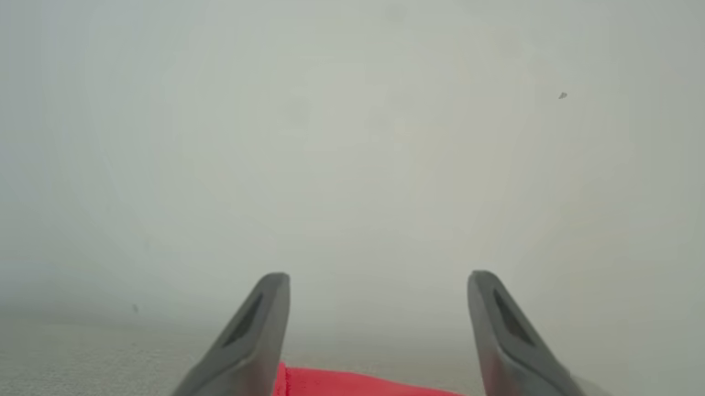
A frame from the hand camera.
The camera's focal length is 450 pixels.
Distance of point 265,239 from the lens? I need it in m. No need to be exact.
0.44 meters
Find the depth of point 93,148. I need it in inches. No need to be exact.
16 inches
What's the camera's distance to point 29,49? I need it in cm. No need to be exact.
39 centimeters
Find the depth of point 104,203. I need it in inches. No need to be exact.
17 inches
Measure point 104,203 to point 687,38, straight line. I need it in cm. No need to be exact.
50 centimeters
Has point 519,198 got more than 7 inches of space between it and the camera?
Yes
